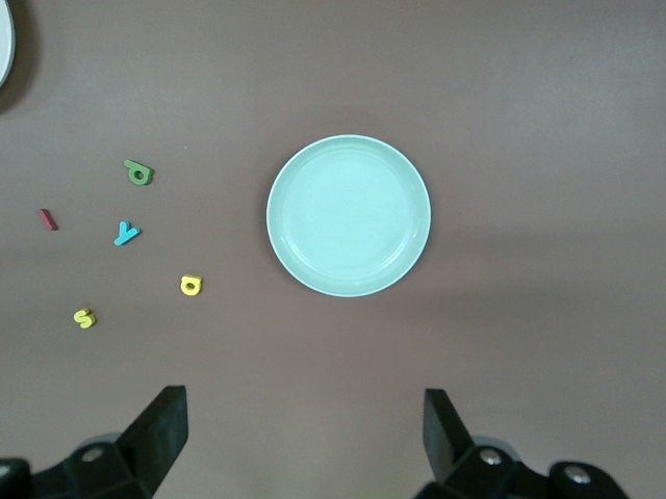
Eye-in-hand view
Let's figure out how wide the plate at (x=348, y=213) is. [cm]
About 20 centimeters across.
